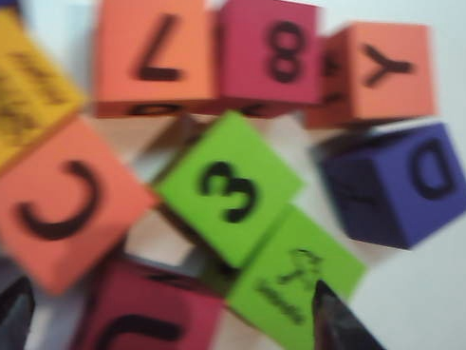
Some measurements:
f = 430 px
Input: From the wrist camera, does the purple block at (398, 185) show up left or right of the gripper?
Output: right
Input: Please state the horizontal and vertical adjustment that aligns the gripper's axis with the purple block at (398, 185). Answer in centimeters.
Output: 10.0 right, then 5.3 down
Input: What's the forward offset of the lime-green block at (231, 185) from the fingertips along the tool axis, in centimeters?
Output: 8.7
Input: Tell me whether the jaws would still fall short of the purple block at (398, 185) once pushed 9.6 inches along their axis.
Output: No.
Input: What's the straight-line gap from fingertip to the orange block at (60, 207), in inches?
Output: 3.4
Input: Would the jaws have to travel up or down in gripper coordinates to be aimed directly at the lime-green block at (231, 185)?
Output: down
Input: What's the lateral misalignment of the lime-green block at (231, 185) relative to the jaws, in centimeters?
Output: 1.6 right
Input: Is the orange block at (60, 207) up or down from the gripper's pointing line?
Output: down
